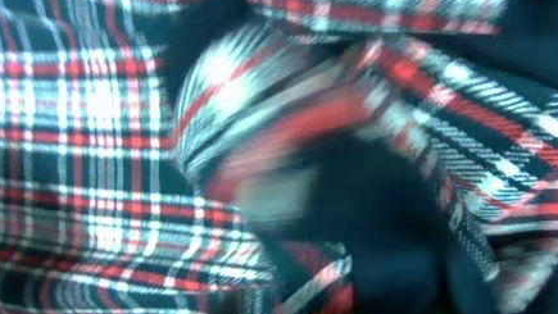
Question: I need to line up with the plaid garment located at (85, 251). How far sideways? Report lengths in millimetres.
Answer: 149 millimetres to the left.

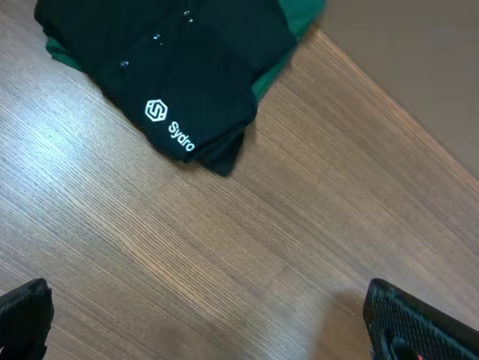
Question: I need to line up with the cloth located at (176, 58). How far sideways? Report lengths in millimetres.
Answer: 37 millimetres to the left.

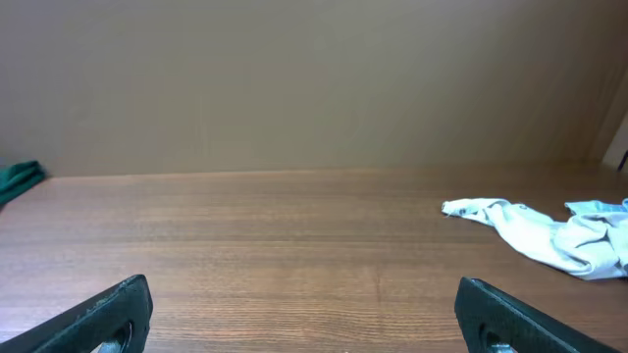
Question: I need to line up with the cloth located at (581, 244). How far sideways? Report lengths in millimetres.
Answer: 306 millimetres to the right.

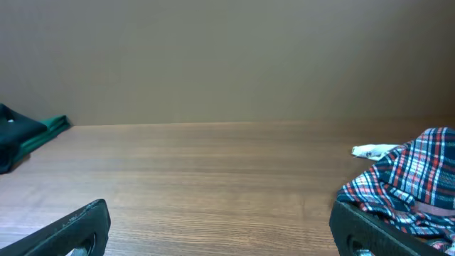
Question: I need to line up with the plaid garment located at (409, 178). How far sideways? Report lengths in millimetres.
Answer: 262 millimetres to the right.

